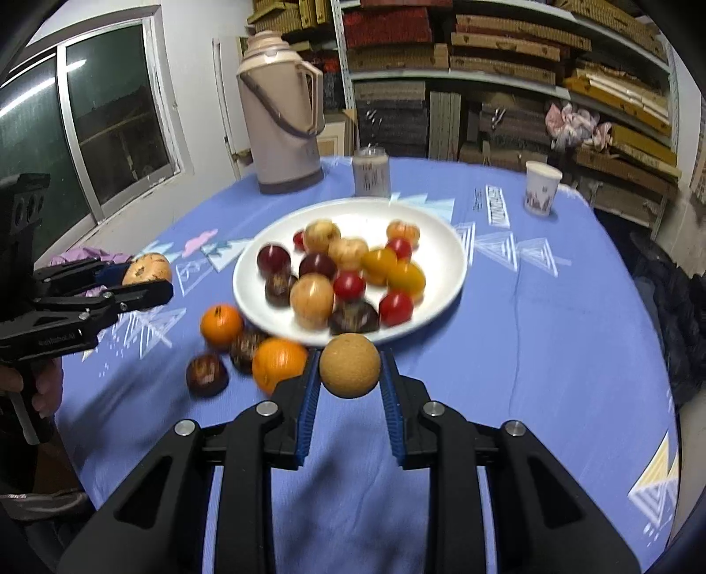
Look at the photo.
Prompt: If the paper cup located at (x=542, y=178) is to end up where the small yellow fruit located at (x=349, y=363) is now, must it go right or left in the camera view? Format: JSON
Response: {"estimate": "left"}

Prompt: Explaining to a person looking back at the camera: is the paper cup on their left or right relative to the small yellow fruit located at (x=349, y=363)? Format: JSON
Response: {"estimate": "left"}

Prompt: If a radar at the camera scanned the scene, which of the small yellow fruit located at (x=349, y=363) or the orange located at (x=278, y=359) would give the shorter echo delay? Format: JSON
Response: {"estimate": "the small yellow fruit"}

Prompt: Starting at the camera, which would the arm touch after the longer straight move, the paper cup or the small yellow fruit located at (x=349, y=363)? Format: JSON
Response: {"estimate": "the paper cup"}

Prompt: Comparing closeness to the camera, which of these claims is accurate: the orange located at (x=278, y=359) is nearer or the paper cup is nearer? Format: JSON
Response: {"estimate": "the orange is nearer"}

